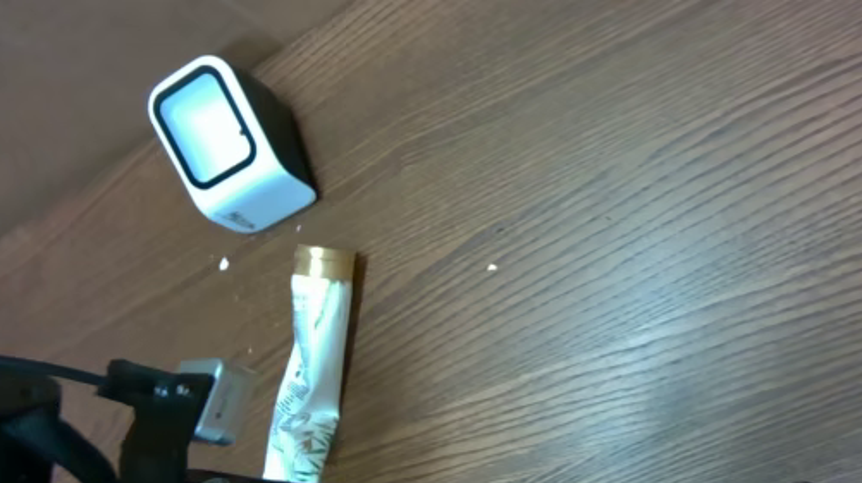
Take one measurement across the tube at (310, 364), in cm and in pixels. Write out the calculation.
Physical size ≈ 5.0 cm
Endpoints: (287, 361), (345, 370)
Apparent size = √((345 - 287)² + (370 - 361)²) = 59 px
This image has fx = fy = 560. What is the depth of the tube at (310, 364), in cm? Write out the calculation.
Distance from the camera = focal length · physical size / apparent size = 560 · 5.0 / 59 = 47.5 cm
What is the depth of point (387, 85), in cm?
48.9
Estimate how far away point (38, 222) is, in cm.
62.5
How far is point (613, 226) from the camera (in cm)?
41.6
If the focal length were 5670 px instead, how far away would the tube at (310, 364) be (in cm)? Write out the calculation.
Distance from the camera = focal length · physical size / apparent size = 5670 · 5.0 / 59 = 480.5 cm
